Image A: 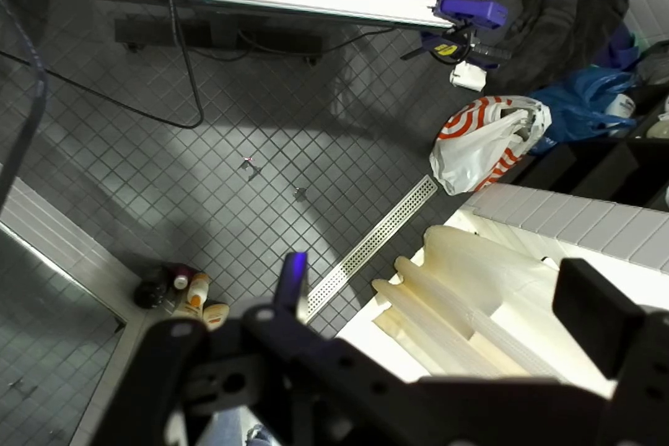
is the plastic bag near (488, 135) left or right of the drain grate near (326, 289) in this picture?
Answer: right
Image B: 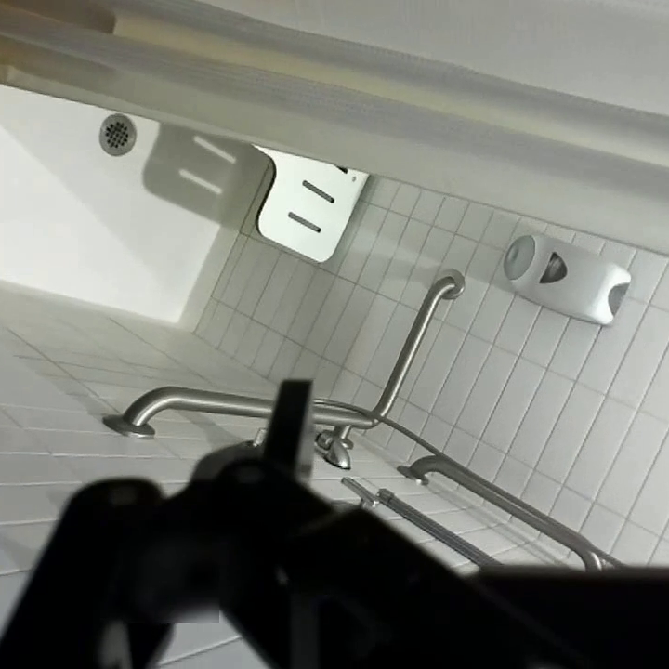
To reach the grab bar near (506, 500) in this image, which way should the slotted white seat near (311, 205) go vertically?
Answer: down
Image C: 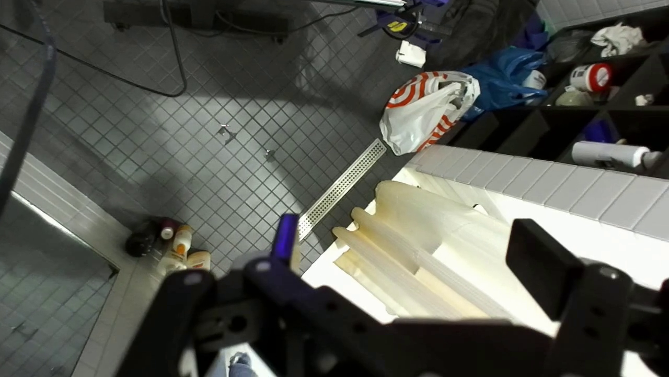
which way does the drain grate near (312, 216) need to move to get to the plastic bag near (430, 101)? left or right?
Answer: right
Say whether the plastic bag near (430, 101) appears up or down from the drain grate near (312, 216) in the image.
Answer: up
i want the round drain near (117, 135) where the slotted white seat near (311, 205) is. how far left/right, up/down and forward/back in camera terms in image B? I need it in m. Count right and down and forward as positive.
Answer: (+0.493, +0.179, -0.017)
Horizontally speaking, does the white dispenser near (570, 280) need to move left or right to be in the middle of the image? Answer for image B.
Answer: left
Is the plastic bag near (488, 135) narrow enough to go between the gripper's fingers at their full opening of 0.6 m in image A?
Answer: yes
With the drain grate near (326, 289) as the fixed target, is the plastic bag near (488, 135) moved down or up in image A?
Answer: down
